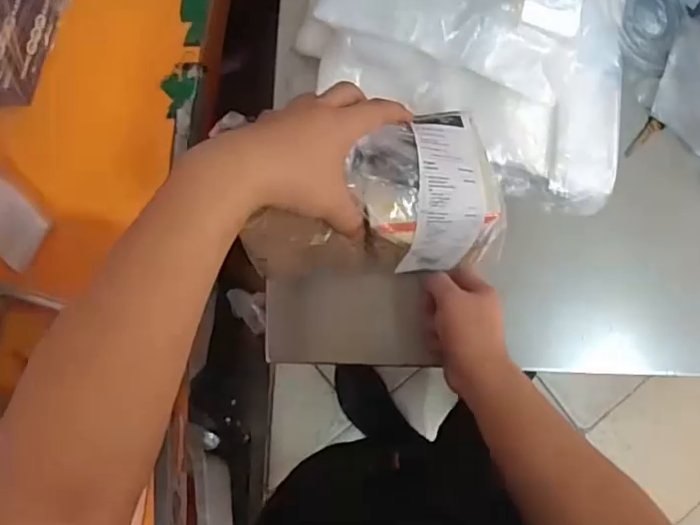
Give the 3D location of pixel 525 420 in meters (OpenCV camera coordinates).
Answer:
(0.141, 0.124, 0.465)

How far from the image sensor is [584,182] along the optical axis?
614mm

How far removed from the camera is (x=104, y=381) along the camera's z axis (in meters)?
0.304

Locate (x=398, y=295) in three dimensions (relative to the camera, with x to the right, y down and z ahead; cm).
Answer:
(5.0, 3.4, 63.0)

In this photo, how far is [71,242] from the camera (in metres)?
0.657

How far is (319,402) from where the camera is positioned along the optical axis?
1505 mm

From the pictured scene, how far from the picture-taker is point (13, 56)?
61.8cm

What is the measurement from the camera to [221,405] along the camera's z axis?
1430 millimetres

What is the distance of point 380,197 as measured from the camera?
0.495 m

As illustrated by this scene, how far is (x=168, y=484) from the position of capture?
0.662 m

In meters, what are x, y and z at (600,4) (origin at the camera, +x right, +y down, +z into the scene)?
(0.272, -0.300, 0.603)

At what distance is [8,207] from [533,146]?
604mm

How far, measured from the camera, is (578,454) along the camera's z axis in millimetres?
439

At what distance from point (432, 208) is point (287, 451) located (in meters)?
1.128
